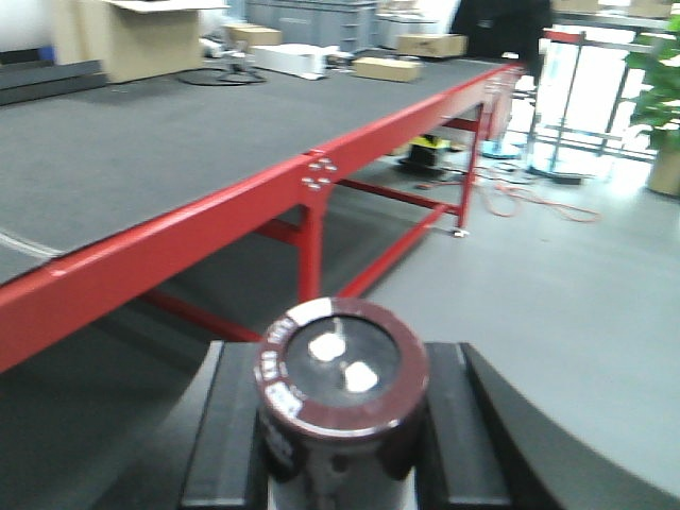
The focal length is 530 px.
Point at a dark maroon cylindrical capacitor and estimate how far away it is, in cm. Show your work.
Pixel: (341, 367)
Edge pixels: (262, 404), (423, 404)
Size in the image = 423 − 262 = 161 px
True size ≈ 2.8 cm
Depth = focal length × true size / size in the image = 530 × 2.8 / 161 = 9.2 cm
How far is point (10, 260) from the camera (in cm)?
67.8
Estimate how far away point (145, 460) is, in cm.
8.3
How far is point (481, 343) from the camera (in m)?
1.923
